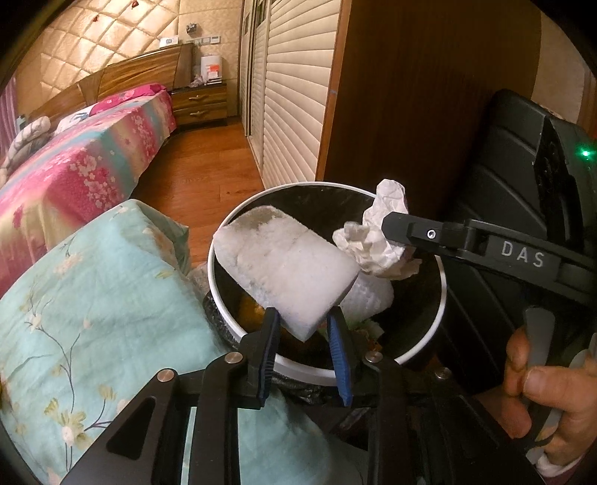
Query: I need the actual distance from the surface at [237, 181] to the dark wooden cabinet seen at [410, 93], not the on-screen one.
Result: About 101.0 centimetres.
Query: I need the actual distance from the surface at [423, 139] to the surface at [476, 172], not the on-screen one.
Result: About 16.1 centimetres.
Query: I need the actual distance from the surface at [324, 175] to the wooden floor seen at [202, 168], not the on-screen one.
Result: About 111.5 centimetres.
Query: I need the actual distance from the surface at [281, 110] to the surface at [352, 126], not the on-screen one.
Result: About 43.6 centimetres.
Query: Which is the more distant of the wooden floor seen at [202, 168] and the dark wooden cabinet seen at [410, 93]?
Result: The wooden floor.
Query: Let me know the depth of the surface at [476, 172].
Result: About 34.4 centimetres.
